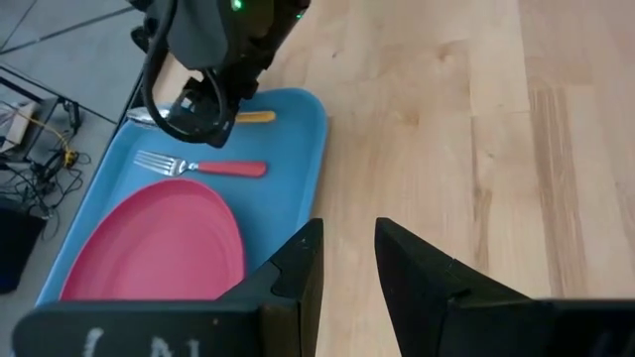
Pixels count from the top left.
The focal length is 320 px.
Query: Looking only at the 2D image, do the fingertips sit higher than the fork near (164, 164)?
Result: no
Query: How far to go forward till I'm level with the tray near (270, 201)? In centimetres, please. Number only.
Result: 22.0
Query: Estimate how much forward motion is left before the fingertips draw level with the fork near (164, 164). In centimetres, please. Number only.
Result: 32.4
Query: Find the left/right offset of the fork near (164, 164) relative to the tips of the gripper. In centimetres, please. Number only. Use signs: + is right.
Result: -22.6
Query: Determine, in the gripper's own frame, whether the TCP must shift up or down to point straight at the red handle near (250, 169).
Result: down
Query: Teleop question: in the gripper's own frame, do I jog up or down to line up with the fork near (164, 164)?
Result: down
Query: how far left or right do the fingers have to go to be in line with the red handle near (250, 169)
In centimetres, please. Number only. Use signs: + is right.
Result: -9.0
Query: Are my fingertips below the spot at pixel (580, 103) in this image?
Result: yes
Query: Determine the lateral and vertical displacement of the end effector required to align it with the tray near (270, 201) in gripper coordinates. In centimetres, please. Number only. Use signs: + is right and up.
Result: [-6.4, -8.2]
